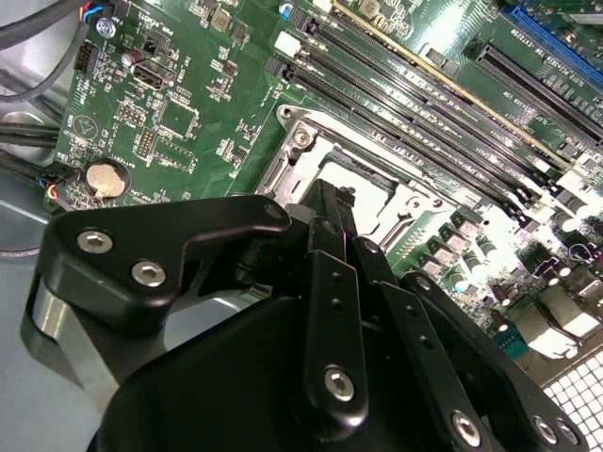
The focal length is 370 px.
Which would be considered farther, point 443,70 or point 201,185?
point 201,185

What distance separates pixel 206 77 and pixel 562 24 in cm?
14.5

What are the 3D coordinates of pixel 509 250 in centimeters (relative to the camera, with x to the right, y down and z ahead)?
(12.2, 1.5, 21.6)

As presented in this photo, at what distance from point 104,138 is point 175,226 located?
5.33 inches

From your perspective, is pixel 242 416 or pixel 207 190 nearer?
pixel 242 416

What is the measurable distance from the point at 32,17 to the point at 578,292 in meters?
0.287

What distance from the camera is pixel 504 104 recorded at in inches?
6.89

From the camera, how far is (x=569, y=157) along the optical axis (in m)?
0.186

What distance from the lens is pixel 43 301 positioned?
72 mm

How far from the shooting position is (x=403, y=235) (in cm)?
21.4

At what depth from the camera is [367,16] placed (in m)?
0.158

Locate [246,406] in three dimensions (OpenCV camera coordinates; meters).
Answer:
(-0.009, 0.030, 0.061)

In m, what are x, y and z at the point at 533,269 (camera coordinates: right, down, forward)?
(0.133, 0.026, 0.211)

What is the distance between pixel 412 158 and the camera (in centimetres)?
18.9

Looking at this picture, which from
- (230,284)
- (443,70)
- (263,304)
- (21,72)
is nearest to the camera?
(263,304)

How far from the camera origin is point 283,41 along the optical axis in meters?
0.149

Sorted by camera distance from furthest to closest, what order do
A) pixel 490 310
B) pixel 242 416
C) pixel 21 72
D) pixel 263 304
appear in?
pixel 490 310 > pixel 21 72 > pixel 263 304 > pixel 242 416

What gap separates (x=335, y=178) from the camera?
0.190 m

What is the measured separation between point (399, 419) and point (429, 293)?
0.171 feet

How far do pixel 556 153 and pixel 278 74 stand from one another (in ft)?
0.474

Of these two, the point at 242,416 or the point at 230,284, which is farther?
the point at 230,284

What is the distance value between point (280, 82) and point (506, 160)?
11.8 centimetres

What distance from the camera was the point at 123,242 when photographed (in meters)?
0.075
